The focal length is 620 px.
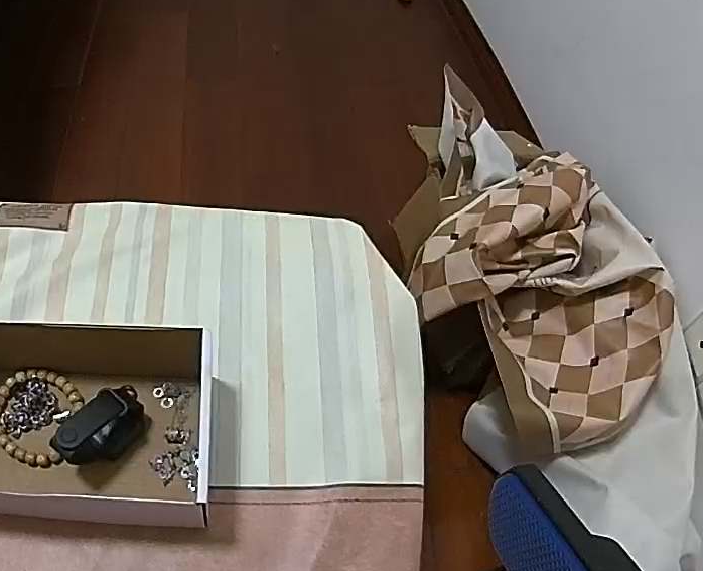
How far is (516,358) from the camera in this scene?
77.4 centimetres

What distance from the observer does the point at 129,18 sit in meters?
1.452

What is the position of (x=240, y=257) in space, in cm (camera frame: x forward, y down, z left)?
(51.8, -2.4, 9.3)

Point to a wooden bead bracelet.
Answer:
(12,424)

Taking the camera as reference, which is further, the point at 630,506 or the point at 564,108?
the point at 564,108

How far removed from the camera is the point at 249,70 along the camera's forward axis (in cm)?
138.3

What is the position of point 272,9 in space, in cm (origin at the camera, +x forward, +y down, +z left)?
(155.3, -74.4, 19.0)

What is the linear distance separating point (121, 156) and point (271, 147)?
0.308 metres

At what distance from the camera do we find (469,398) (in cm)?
98.1

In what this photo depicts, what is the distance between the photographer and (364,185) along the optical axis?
4.049 feet

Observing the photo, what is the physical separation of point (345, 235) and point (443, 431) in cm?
50.8

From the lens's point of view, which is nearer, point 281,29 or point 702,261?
point 702,261

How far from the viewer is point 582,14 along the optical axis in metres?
1.037

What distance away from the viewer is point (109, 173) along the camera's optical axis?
3.753ft

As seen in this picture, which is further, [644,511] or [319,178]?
[319,178]

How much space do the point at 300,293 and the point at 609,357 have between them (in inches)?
19.28

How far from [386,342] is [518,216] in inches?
15.06

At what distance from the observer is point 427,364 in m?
1.000
